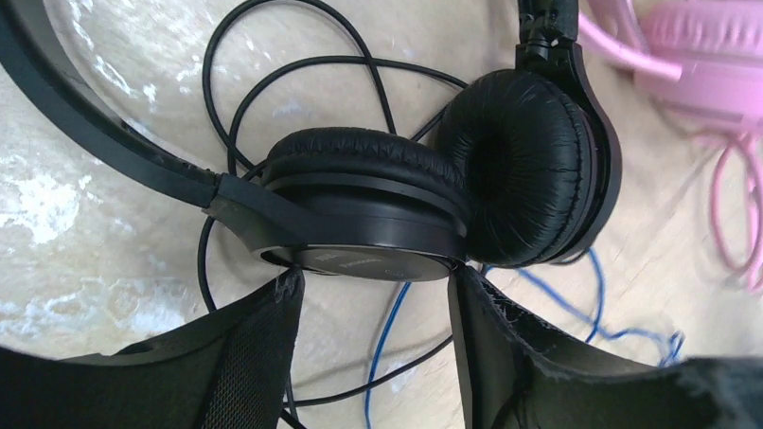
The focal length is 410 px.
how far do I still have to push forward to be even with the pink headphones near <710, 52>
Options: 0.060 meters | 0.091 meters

0.060 meters

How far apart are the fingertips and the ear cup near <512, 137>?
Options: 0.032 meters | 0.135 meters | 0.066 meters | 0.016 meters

0.066 meters

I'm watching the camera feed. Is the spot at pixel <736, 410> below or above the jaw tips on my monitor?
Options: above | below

below

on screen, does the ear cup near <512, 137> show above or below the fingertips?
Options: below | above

above

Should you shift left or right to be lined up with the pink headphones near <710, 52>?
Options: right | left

right

